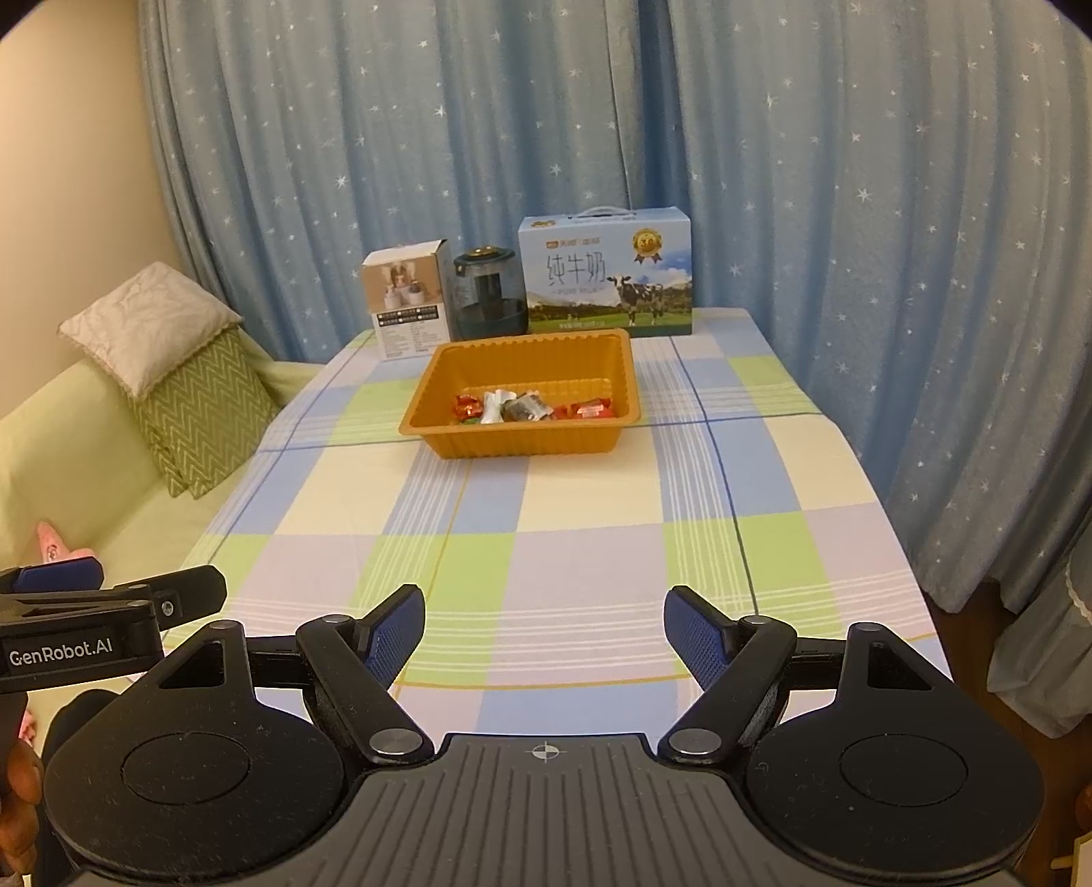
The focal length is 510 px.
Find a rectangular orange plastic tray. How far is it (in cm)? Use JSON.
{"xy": [570, 368], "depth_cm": 71.6}
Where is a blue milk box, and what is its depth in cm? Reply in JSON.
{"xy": [605, 266], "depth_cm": 77.3}
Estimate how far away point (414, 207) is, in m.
1.074
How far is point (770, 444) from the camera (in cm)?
57.4
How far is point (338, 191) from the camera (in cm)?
108.5
